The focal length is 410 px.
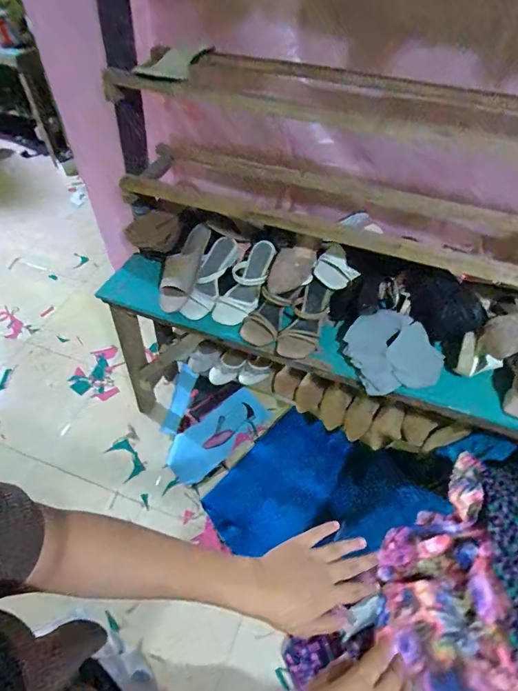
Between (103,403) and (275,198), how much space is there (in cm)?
97.9

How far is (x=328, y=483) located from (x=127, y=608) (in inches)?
25.17

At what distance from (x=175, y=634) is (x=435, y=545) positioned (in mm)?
742

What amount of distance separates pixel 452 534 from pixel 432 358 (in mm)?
344

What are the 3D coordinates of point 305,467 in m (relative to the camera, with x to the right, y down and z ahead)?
(0.149, 0.388, 1.298)

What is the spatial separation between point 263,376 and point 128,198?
0.636 meters

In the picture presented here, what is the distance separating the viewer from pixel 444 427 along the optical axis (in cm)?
113.3

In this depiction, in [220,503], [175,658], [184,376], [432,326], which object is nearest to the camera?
[432,326]

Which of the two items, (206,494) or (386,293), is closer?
(386,293)

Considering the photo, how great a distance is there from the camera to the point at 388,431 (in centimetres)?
116.5

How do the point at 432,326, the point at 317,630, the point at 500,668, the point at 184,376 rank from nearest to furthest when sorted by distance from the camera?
the point at 317,630, the point at 500,668, the point at 432,326, the point at 184,376

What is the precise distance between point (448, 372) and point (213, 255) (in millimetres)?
602

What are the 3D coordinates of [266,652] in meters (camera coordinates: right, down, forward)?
(0.020, 0.771, 1.020)

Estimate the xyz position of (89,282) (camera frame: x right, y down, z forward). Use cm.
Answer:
(-81.5, -30.3, 195.0)

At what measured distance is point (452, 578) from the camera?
0.618 meters

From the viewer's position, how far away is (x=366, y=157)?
927mm

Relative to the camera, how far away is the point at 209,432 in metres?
1.378

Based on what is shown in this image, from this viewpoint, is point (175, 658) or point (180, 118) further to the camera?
point (175, 658)

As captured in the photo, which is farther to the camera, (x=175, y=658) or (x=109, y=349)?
(x=109, y=349)

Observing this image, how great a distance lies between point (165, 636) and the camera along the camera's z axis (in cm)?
103.7

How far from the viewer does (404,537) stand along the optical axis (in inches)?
30.24

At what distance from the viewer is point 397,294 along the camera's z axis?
904mm

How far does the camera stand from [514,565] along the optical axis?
567mm
